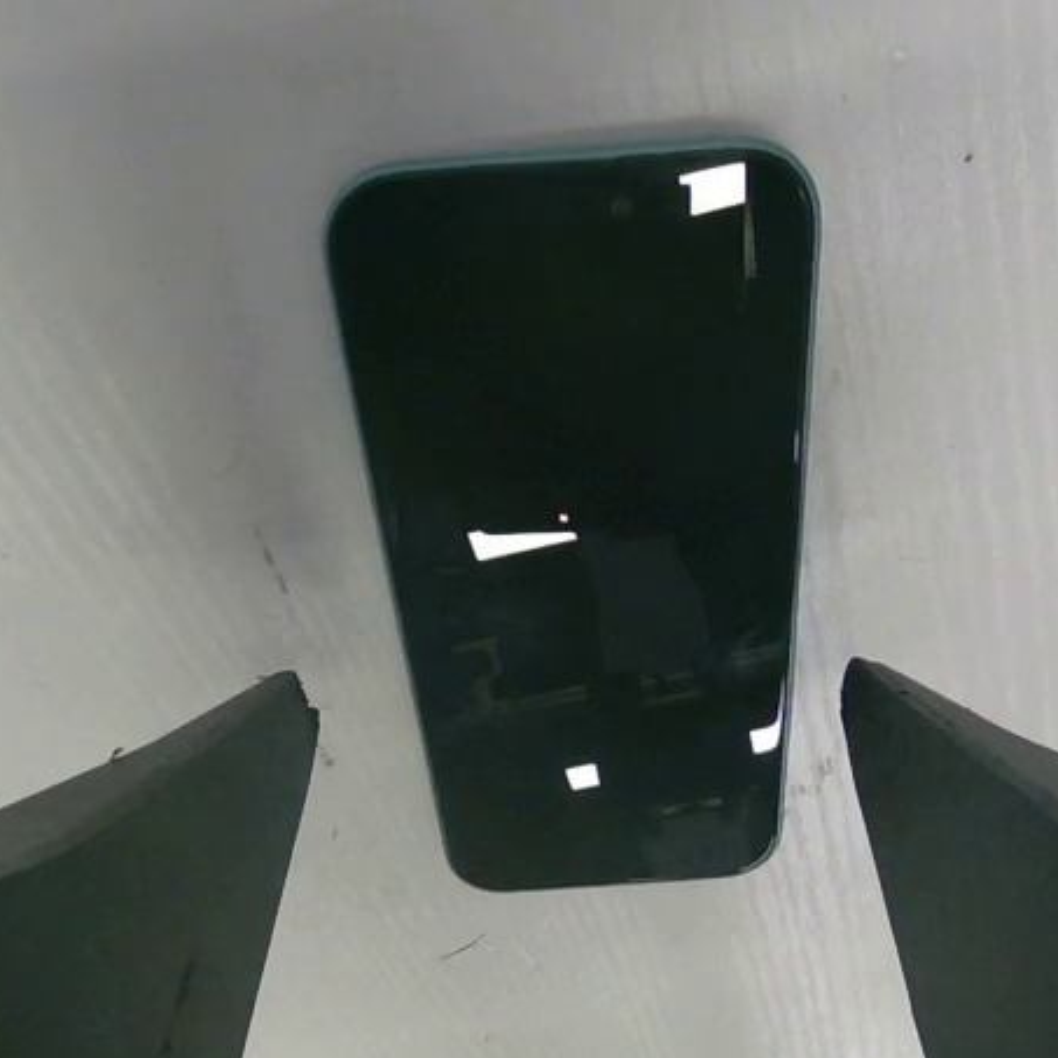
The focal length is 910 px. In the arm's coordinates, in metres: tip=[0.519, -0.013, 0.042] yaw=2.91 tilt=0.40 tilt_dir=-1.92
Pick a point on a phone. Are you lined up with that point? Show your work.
Phone: at (578, 328)
Spot straight below the gripper: (571, 619)
Gap right in the image ≈ 0.002 m
Gap up in the image ≈ 0.054 m
Image right, in the arm's axes = (cos(yaw), sin(yaw)) = (cos(2.91), sin(2.91)) = (-0.973, 0.230)
Image up, in the arm's axes = (-sin(yaw), cos(yaw)) = (-0.230, -0.973)
Move = gap right · image right + gap up · image up = 0.002 · (-0.973, 0.230) + 0.054 · (-0.230, -0.973) = (-0.014, -0.052) m
New position = tip + move = (0.519, -0.013) + (-0.014, -0.052) = (0.505, -0.065) m
Length of the move = √((-0.014)² + (-0.052)²) = 0.054 m
Lined up (within 0.02 m)? 0.054 ≥ 0.02, so no
